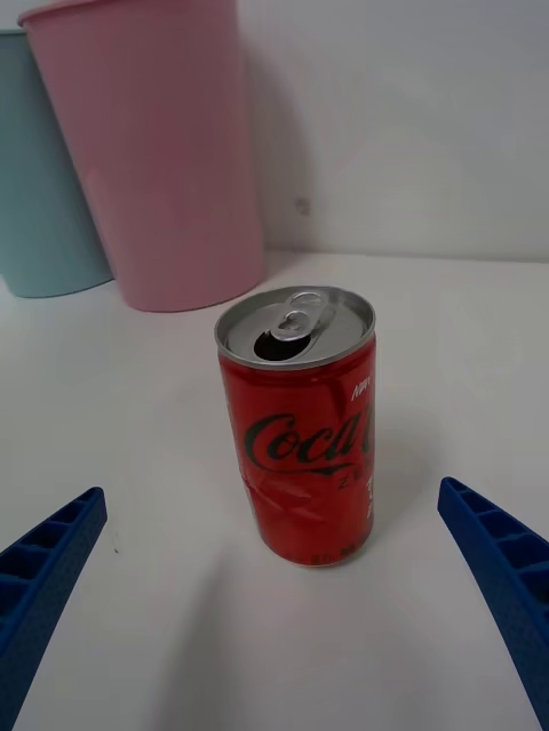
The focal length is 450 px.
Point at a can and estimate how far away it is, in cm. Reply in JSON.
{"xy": [300, 386], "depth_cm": 13.0}
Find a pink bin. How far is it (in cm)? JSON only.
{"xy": [154, 122], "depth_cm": 31.7}
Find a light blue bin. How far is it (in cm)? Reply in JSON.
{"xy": [46, 230], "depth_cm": 42.9}
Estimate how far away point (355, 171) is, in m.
0.424
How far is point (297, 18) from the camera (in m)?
0.373
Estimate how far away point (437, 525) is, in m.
0.193
